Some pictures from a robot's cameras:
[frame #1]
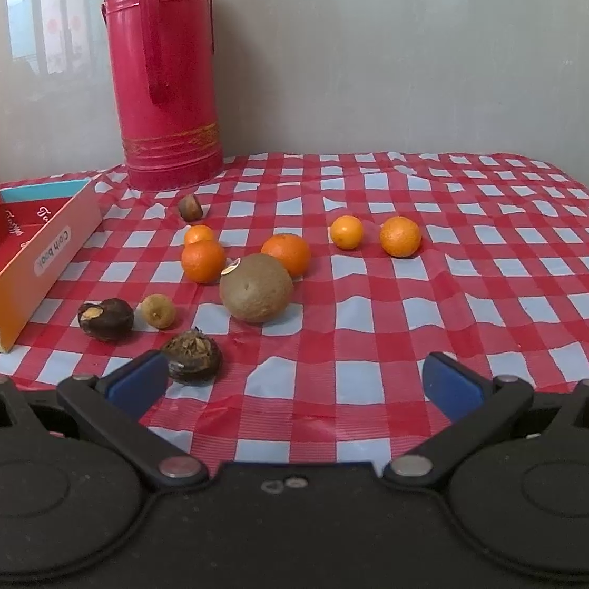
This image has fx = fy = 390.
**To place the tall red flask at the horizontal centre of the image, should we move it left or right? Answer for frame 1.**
right

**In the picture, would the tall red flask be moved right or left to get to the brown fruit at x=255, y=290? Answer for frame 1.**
right

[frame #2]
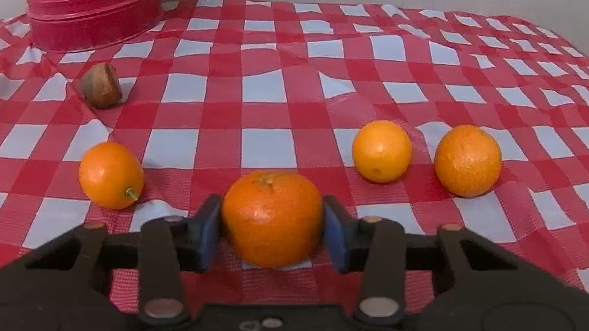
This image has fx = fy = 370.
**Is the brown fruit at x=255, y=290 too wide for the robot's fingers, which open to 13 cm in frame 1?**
No

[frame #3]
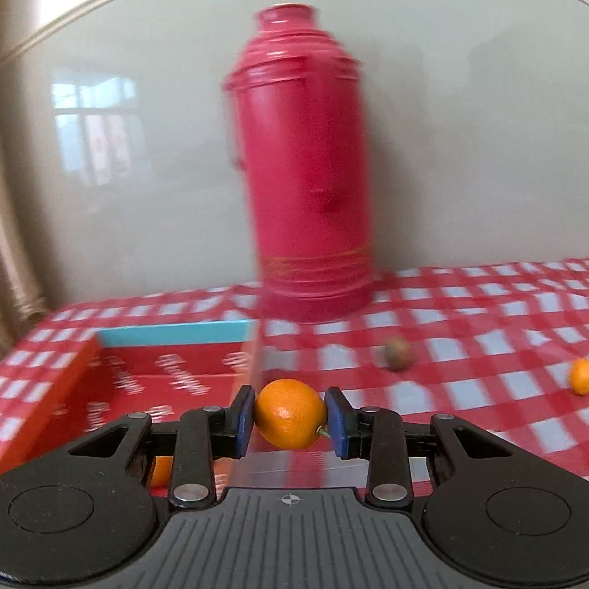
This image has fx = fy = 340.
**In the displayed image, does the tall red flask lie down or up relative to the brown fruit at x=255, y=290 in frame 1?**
up

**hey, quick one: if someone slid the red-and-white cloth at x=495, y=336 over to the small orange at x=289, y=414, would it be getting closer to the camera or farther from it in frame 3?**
closer

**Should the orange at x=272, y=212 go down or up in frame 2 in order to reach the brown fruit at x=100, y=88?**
up

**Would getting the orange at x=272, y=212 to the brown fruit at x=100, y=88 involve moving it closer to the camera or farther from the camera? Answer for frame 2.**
farther

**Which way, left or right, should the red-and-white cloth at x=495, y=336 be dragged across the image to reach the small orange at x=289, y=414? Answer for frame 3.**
left

